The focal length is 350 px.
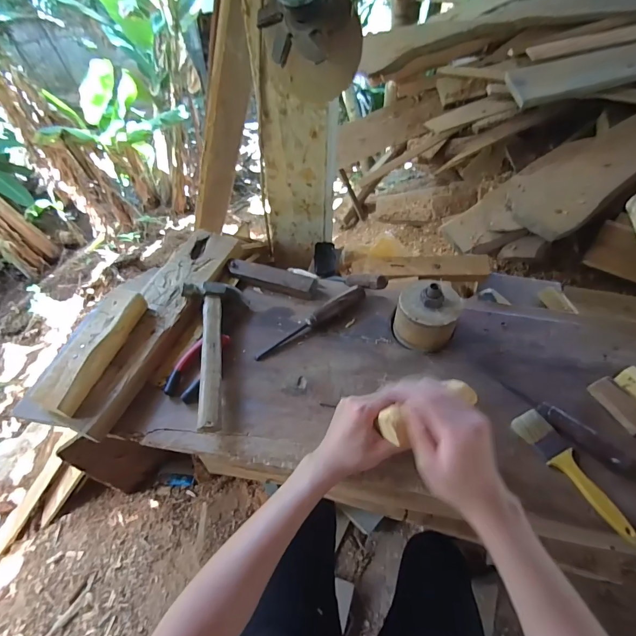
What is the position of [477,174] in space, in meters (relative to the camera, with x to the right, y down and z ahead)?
(0.932, -0.839, 2.089)

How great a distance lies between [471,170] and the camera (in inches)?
83.28

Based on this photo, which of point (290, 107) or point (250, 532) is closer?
point (250, 532)

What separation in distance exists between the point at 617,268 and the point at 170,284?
168.5cm

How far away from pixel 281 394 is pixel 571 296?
5.171ft

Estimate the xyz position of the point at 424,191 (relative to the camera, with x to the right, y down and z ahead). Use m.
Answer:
(0.698, -0.827, 2.337)

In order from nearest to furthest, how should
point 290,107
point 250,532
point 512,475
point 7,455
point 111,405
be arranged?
point 250,532 < point 512,475 < point 111,405 < point 290,107 < point 7,455

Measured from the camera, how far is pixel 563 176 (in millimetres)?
1652

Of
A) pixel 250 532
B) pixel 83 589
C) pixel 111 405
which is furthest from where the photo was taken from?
pixel 83 589

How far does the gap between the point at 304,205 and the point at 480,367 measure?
53.8cm

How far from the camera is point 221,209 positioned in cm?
103.3

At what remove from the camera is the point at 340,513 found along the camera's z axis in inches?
43.21

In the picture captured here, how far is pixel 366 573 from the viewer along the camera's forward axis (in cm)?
102.8

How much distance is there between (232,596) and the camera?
37.0cm

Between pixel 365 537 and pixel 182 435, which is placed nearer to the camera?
pixel 182 435

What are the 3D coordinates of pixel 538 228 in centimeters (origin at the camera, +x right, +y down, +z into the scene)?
(95.6, -39.0, 155.2)

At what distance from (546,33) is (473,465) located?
8.440 ft

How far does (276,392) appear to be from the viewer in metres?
0.57

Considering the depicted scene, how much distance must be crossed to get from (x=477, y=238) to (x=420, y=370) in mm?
1259

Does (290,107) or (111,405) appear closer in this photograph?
(111,405)

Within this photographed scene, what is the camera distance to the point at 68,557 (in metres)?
1.15

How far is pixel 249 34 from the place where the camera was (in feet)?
2.03

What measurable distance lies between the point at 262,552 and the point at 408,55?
2.46 m
